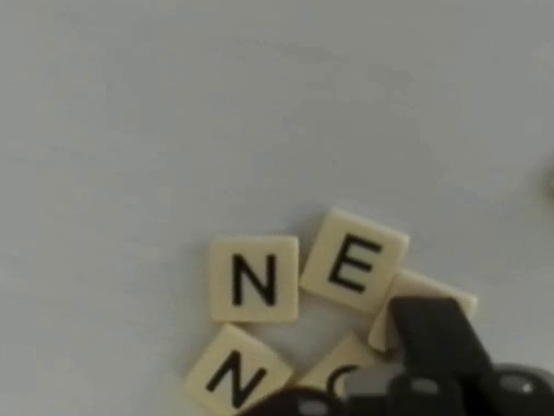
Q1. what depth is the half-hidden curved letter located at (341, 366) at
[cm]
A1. 17.4 cm, roughly.

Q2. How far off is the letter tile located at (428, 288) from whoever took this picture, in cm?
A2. About 17.1 cm.

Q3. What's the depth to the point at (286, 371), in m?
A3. Its depth is about 0.175 m.

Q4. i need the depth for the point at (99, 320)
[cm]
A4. I'd estimate 17.4 cm.

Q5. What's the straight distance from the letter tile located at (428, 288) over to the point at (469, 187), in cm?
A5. Best guess: 2.3 cm.

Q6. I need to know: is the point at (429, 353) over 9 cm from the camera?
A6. Yes.

